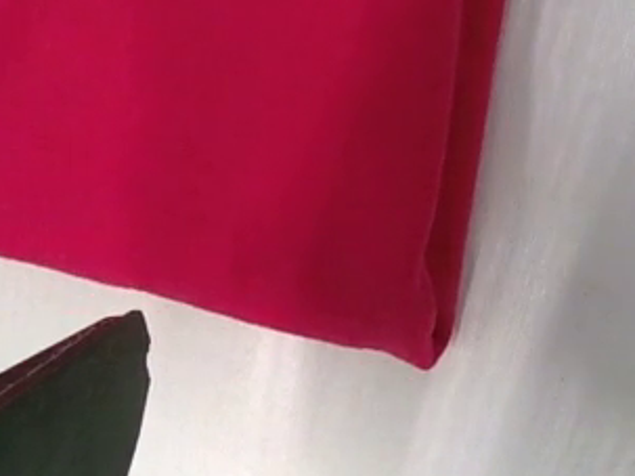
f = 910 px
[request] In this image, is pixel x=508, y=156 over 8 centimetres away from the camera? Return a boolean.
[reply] True
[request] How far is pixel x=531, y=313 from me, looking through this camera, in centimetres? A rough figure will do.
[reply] 17 centimetres or so.
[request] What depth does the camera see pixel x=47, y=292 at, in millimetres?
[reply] 233 millimetres.
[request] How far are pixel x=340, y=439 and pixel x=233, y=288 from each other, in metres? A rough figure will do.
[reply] Estimated: 0.04 metres.
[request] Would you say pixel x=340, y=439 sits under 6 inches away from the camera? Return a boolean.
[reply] False
